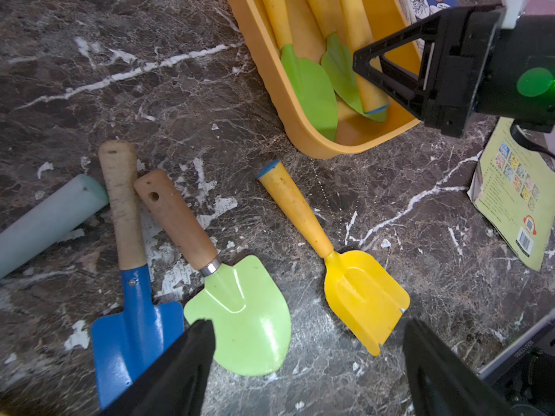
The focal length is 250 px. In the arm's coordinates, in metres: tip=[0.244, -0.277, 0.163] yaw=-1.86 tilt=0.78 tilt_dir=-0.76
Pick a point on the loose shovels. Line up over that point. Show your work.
Loose shovels: pixel (361, 301)
Spot straight below the gripper: (240, 283)
Offset right in the picture ≈ 0.120 m
Offset up in the picture ≈ -0.020 m
Picture right, in the arm's axes = (cos(yaw), sin(yaw)) = (cos(-1.86), sin(-1.86)) = (-0.285, -0.958)
Picture up, in the arm's axes = (-sin(yaw), cos(yaw)) = (0.958, -0.285)
Move = offset right * picture right + offset up * picture up = 0.120 * (-0.285, -0.958) + (-0.020) * (0.958, -0.285) = (-0.053, -0.109) m
Target = tip + move = (0.244, -0.277) + (-0.053, -0.109) = (0.191, -0.386) m
Distance to move = sqrt((-0.053)^2 + (-0.109)^2) = 0.121 m
Lined up before the move (within 0.02 m)? 0.121 >= 0.02, so no
